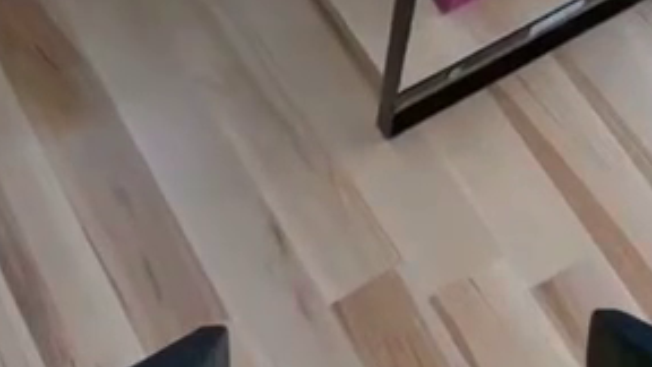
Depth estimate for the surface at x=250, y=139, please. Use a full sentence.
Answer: The surface at x=250, y=139 sits 39.1 cm from the camera.
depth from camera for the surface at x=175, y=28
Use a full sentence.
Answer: Looking through the camera, the surface at x=175, y=28 is about 41.4 cm away.
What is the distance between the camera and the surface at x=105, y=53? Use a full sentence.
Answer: From the viewpoint of this photo, the surface at x=105, y=53 is 40.9 cm away.
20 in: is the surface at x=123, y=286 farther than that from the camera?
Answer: no
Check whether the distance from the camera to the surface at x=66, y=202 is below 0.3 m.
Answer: no
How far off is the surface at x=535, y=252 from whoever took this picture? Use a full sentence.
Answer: Seen from the camera, the surface at x=535, y=252 lies at a depth of 36.9 cm.
